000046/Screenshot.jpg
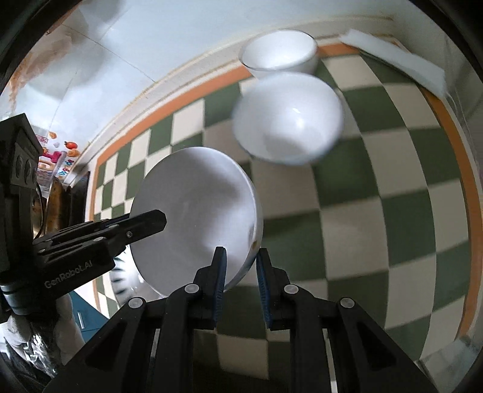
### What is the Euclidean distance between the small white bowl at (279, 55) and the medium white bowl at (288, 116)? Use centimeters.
11.7 centimeters

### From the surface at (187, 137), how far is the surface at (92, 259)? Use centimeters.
27.3 centimeters

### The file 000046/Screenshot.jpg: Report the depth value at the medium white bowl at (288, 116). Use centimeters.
21.0 centimeters

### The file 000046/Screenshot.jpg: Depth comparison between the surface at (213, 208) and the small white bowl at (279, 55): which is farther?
the small white bowl at (279, 55)

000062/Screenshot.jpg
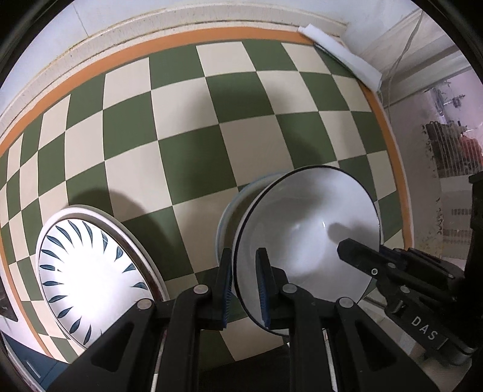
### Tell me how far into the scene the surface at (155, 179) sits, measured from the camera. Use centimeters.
19.3 centimeters

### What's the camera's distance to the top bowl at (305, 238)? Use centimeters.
15.6 centimeters

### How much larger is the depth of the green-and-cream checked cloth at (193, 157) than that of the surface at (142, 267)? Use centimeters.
5.4 centimeters

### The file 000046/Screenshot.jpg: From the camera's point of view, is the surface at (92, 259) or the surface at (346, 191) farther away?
the surface at (346, 191)

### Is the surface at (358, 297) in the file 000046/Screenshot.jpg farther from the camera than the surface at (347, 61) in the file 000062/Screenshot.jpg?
no

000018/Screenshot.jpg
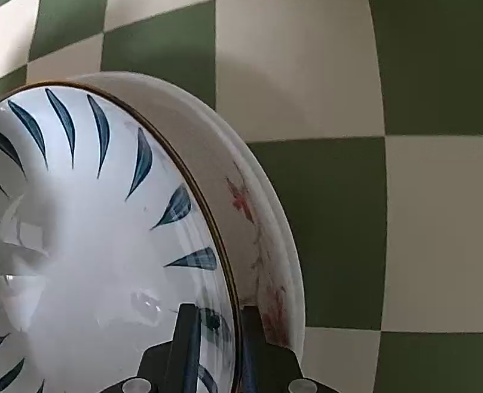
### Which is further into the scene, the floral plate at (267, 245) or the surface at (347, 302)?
the surface at (347, 302)

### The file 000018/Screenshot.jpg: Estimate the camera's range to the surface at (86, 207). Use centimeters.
16.5 centimeters

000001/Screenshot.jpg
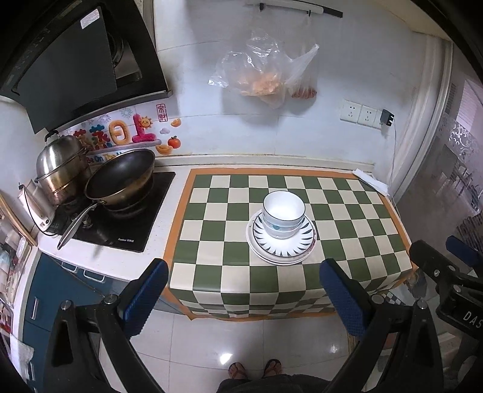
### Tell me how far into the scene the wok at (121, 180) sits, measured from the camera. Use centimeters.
66.7 centimeters

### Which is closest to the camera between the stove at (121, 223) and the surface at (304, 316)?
the stove at (121, 223)

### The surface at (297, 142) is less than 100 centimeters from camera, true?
yes

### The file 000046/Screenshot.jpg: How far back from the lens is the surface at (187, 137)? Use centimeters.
30.5 centimeters

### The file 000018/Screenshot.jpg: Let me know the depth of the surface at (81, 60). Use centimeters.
20.6 centimeters

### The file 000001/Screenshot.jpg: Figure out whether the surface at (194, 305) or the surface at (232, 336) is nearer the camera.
the surface at (194, 305)

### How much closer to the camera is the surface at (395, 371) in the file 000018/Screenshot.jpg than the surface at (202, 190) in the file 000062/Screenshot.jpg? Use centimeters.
6.7 centimeters

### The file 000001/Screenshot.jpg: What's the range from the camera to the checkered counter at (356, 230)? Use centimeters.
57.1 centimeters

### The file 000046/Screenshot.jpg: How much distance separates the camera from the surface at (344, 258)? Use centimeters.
17.7 centimeters

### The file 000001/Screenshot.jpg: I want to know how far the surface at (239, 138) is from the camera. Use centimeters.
75.2 centimeters

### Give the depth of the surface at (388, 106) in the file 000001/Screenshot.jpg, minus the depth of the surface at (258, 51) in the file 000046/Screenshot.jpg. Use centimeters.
33.6 centimeters

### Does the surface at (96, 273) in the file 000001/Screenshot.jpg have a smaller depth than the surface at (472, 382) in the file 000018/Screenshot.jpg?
no

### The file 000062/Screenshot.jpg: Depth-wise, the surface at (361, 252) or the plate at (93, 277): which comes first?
the surface at (361, 252)

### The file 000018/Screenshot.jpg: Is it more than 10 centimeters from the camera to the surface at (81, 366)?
yes

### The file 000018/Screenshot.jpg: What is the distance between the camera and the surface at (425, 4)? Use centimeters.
13.6 centimeters

